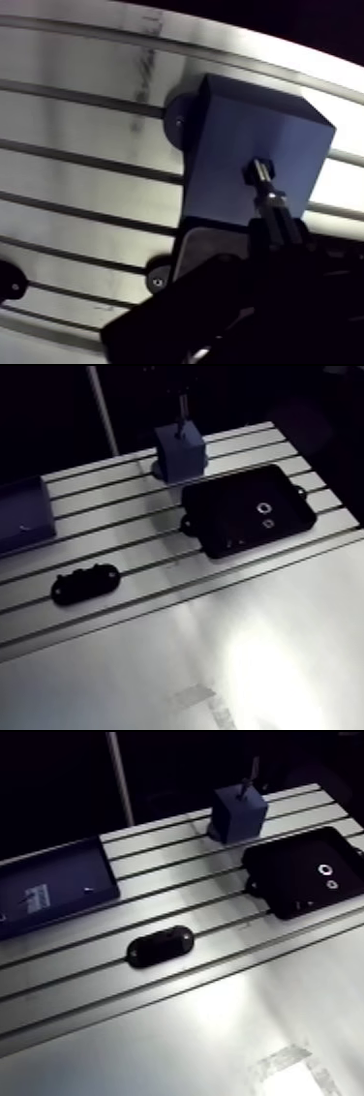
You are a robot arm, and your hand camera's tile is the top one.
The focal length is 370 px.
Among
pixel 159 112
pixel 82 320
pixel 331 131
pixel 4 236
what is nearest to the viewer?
pixel 331 131

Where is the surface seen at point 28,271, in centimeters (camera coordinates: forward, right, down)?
(34.3, -15.5, 8.9)

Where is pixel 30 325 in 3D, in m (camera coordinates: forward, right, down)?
(0.383, -0.178, 0.165)

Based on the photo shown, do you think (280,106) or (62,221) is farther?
(62,221)

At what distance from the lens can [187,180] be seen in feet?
0.74

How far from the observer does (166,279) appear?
32.9 cm

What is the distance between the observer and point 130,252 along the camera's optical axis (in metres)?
0.33

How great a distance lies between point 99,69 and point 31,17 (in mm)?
69

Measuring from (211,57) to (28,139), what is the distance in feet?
0.51

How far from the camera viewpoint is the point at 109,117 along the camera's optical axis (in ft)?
0.89

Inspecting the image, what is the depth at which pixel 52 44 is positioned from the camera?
24.5cm

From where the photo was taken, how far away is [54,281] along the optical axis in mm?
347

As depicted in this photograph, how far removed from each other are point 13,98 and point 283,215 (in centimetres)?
22.0

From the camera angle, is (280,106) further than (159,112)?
No

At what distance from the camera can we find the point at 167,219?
309 millimetres

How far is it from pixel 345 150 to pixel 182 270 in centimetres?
16.9

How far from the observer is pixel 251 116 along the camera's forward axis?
0.645ft

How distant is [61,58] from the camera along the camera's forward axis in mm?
250

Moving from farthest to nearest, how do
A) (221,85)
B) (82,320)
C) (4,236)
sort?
(82,320) > (4,236) > (221,85)

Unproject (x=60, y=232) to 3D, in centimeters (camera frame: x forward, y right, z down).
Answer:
(31.9, -10.9, 4.4)

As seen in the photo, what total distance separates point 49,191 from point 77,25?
0.448 ft

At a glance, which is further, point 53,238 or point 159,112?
point 53,238

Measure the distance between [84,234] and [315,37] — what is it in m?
1.06
